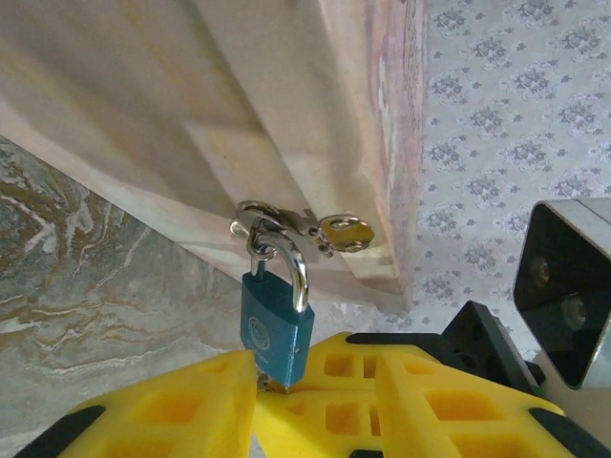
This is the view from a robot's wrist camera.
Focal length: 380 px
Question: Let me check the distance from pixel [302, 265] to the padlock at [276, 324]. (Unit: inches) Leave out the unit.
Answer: 0.7

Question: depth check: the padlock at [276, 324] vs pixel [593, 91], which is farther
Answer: pixel [593, 91]

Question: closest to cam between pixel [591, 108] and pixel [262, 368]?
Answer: pixel [262, 368]

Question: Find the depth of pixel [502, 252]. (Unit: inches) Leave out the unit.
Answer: 24.3

